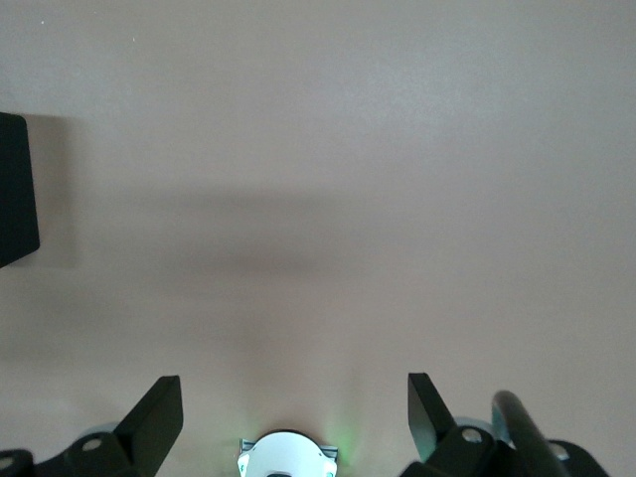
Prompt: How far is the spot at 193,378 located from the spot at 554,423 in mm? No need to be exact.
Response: 655mm or so.

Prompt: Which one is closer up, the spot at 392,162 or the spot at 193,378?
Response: The spot at 392,162 is nearer.

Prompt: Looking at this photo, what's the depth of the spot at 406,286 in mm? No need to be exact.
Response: Approximately 631mm.

